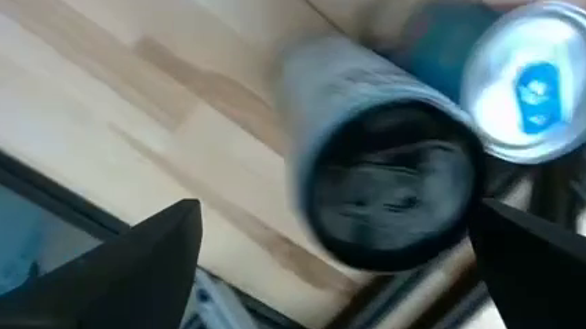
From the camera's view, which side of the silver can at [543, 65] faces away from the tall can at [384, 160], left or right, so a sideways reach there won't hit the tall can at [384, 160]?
right

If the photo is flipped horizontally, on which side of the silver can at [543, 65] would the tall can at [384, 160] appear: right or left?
right

